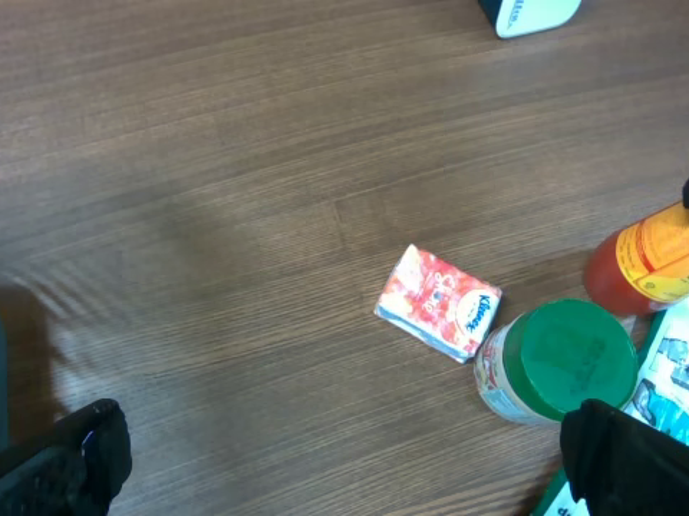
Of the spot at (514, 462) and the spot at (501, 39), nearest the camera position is the spot at (514, 462).
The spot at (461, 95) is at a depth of 41.2 cm.
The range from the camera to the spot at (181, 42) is 41.9 cm.
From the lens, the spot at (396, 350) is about 32.8 cm away.
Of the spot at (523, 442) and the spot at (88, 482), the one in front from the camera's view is the spot at (88, 482).
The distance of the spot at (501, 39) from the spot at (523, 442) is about 35.7 cm.
